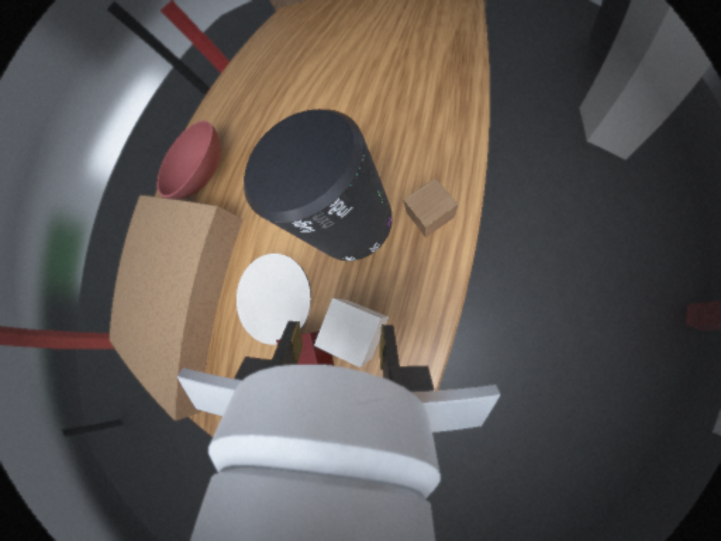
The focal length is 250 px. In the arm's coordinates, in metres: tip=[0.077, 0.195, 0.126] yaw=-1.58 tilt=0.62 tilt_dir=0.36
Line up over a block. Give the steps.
Block: pixel (351, 331)
Going straight down, the gripper lands at: (363, 329)
Offset right in the picture: about -0.009 m
Offset up in the picture: about -0.002 m
Picture right, in the arm's axes = (cos(yaw), sin(yaw)) = (cos(-1.58), sin(-1.58)) = (-0.009, -1.000)
Picture up, in the arm's axes = (-sin(yaw), cos(yaw)) = (1.000, -0.009)
Move = offset right * picture right + offset up * picture up = -0.009 * (-0.009, -1.000) + (-0.002) * (1.000, -0.009) = (-0.002, 0.009) m
Goal = tip + move = (0.077, 0.195) + (-0.002, 0.009) = (0.075, 0.204) m
Distance to move = sqrt((-0.002)^2 + 0.009^2) = 0.009 m
Lined up before the move (within 0.02 m)? 0.009 < 0.02, so yes
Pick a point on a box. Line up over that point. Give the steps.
Box: pixel (171, 293)
Going straight down, the gripper lands at: (363, 329)
Offset right in the picture: about -0.213 m
Offset up in the picture: about 0.017 m
Picture right, in the arm's axes = (cos(yaw), sin(yaw)) = (cos(-1.58), sin(-1.58)) = (-0.009, -1.000)
Picture up, in the arm's axes = (-sin(yaw), cos(yaw)) = (1.000, -0.009)
Move = offset right * picture right + offset up * picture up = -0.213 * (-0.009, -1.000) + 0.017 * (1.000, -0.009) = (0.019, 0.213) m
Goal = tip + move = (0.077, 0.195) + (0.019, 0.213) = (0.096, 0.408) m
Distance to move = sqrt(0.019^2 + 0.213^2) = 0.214 m
Lined up before the move (within 0.02 m)? 0.214 >= 0.02, so no
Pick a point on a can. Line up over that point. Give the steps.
Can: pixel (320, 183)
Going straight down, the gripper lands at: (363, 329)
Offset right in the picture: about -0.006 m
Offset up in the picture: about 0.071 m
Picture right, in the arm's axes = (cos(yaw), sin(yaw)) = (cos(-1.58), sin(-1.58)) = (-0.009, -1.000)
Picture up, in the arm's axes = (-sin(yaw), cos(yaw)) = (1.000, -0.009)
Move = offset right * picture right + offset up * picture up = -0.006 * (-0.009, -1.000) + 0.071 * (1.000, -0.009) = (0.071, 0.005) m
Goal = tip + move = (0.077, 0.195) + (0.071, 0.005) = (0.148, 0.200) m
Distance to move = sqrt(0.071^2 + 0.005^2) = 0.071 m
Lined up before the move (within 0.02 m)? 0.071 >= 0.02, so no
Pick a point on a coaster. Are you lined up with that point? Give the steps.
Coaster: pixel (273, 296)
Going straight down, the gripper lands at: (363, 329)
Offset right in the picture: about -0.097 m
Offset up in the picture: about 0.022 m
Picture right, in the arm's axes = (cos(yaw), sin(yaw)) = (cos(-1.58), sin(-1.58)) = (-0.009, -1.000)
Picture up, in the arm's axes = (-sin(yaw), cos(yaw)) = (1.000, -0.009)
Move = offset right * picture right + offset up * picture up = -0.097 * (-0.009, -1.000) + 0.022 * (1.000, -0.009) = (0.023, 0.097) m
Goal = tip + move = (0.077, 0.195) + (0.023, 0.097) = (0.100, 0.292) m
Distance to move = sqrt(0.023^2 + 0.097^2) = 0.100 m
Lined up (within 0.02 m)? 0.100 >= 0.02, so no
